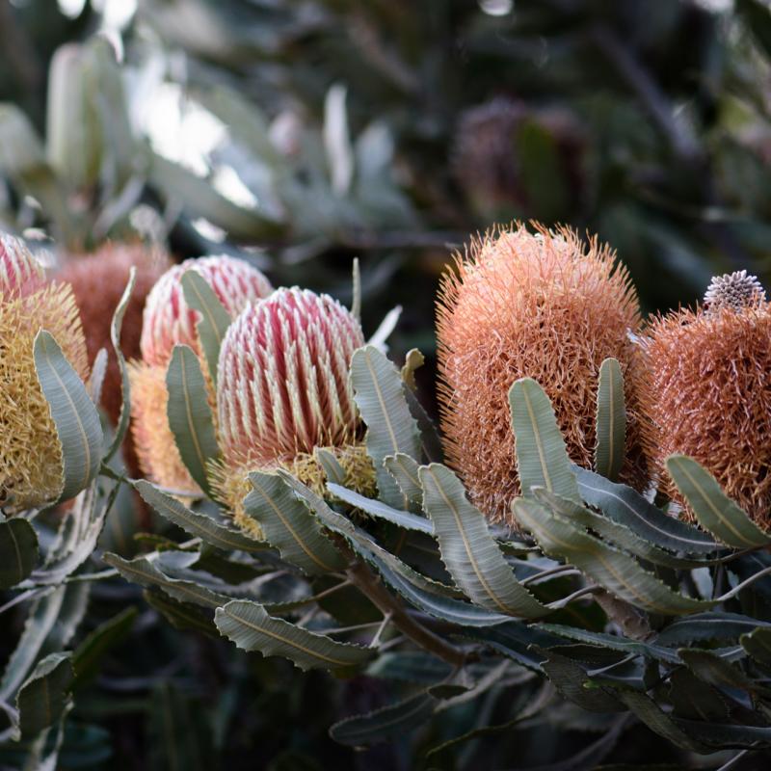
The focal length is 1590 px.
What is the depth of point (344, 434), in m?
0.647
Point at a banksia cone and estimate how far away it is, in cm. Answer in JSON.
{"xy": [539, 341], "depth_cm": 60.3}
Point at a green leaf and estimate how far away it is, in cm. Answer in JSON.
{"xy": [601, 562], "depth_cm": 55.7}
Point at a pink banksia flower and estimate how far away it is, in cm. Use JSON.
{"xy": [288, 391], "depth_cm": 63.8}
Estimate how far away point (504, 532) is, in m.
0.624
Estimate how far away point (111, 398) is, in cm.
76.6
